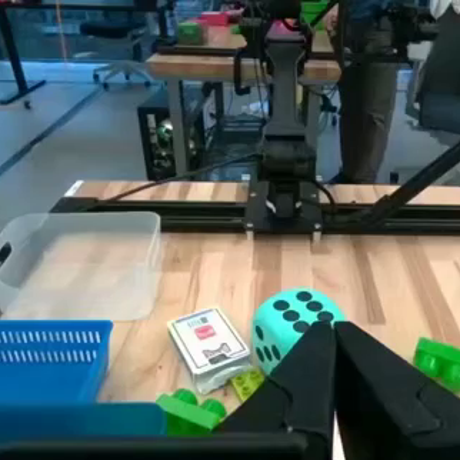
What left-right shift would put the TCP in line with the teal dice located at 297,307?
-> 9 mm to the left
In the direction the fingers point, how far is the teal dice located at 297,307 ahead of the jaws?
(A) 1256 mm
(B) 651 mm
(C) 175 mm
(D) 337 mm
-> D
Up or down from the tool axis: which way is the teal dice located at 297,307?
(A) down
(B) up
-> A
